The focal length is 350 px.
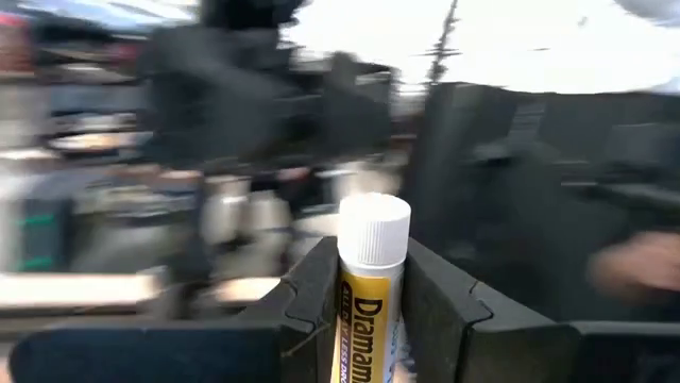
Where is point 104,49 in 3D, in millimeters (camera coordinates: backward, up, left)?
(-2473, 1053, 1726)

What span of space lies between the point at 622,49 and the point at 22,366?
3.066 m

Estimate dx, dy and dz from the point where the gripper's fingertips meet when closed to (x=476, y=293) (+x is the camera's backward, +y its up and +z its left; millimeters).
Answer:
(40, -1, -17)

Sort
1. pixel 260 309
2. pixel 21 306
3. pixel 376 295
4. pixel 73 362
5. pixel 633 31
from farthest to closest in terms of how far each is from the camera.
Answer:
pixel 633 31, pixel 21 306, pixel 376 295, pixel 260 309, pixel 73 362

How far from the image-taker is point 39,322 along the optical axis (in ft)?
1.725

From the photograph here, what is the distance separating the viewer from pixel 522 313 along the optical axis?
0.204ft

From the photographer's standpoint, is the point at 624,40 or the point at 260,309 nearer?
the point at 260,309

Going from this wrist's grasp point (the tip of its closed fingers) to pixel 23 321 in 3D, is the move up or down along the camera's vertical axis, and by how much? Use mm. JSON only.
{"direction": "down", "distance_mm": 175}

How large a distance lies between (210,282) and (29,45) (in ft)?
9.232

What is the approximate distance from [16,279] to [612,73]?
3027mm

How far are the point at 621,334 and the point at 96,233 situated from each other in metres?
2.673

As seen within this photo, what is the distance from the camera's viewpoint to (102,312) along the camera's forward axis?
0.573m

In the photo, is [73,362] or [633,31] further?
[633,31]

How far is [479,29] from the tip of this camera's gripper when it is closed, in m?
2.584

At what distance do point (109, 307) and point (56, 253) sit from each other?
5.008 ft

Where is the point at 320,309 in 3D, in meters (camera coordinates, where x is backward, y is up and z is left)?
(-0.064, -0.021, 0.004)

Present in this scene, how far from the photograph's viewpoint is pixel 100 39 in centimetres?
245.4

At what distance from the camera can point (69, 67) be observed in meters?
2.417

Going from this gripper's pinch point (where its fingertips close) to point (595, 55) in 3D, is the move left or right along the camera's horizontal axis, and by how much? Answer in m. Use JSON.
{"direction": "right", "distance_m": 1.689}

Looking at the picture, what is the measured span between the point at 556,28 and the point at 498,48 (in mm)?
442

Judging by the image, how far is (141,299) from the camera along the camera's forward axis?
24.90 inches

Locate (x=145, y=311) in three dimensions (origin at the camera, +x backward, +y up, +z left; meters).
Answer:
(-0.598, -0.204, 0.346)

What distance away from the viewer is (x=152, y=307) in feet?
1.994

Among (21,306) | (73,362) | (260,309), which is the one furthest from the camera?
(21,306)

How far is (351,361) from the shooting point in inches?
3.77

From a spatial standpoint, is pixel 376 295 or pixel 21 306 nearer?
pixel 376 295

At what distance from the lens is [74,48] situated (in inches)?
94.94
